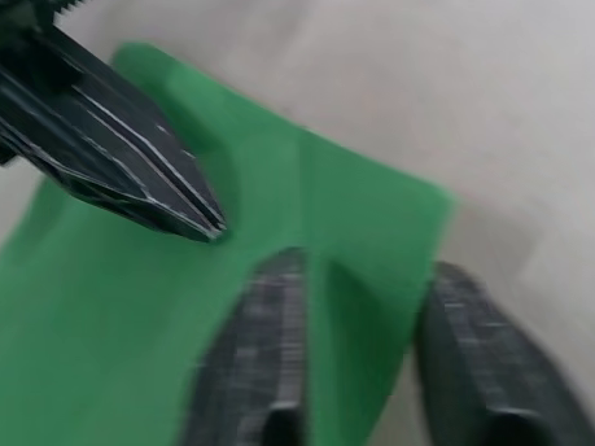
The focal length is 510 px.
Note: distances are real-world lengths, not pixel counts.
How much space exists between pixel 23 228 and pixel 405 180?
0.128 meters

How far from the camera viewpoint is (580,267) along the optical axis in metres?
0.105

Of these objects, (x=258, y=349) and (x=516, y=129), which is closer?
(x=258, y=349)

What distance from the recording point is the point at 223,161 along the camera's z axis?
0.472ft

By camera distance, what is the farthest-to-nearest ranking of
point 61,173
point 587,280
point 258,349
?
point 61,173
point 587,280
point 258,349

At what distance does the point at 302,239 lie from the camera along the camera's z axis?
0.374 ft

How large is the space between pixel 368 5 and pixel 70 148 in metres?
0.098

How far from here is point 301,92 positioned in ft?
0.501

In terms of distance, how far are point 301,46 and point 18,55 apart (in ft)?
0.266

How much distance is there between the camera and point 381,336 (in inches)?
3.66

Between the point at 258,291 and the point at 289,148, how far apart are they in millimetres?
61

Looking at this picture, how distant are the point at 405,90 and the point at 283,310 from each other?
8.6cm

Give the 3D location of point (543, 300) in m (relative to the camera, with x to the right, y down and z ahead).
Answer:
(0.052, 0.016, 0.104)

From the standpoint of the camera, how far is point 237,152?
0.144 m

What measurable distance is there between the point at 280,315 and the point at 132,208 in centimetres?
6.9

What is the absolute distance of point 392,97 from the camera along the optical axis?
0.138 meters

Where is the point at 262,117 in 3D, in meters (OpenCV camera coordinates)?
(-0.010, -0.030, 0.145)

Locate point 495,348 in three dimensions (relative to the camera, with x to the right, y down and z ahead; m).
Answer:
(0.027, 0.017, 0.069)

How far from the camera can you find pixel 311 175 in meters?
0.125

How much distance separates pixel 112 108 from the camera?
0.139 metres

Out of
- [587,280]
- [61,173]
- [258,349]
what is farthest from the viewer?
[61,173]

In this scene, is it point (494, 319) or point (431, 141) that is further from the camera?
point (431, 141)
